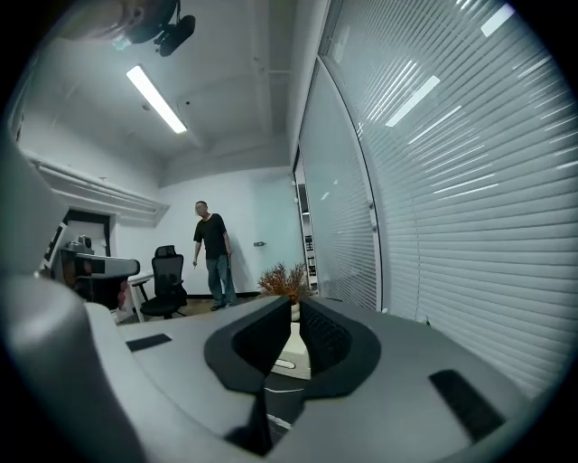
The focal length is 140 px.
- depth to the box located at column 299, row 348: 27.0 centimeters.
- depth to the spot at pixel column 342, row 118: 59.5 centimeters.
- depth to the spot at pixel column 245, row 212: 246.8 centimeters.
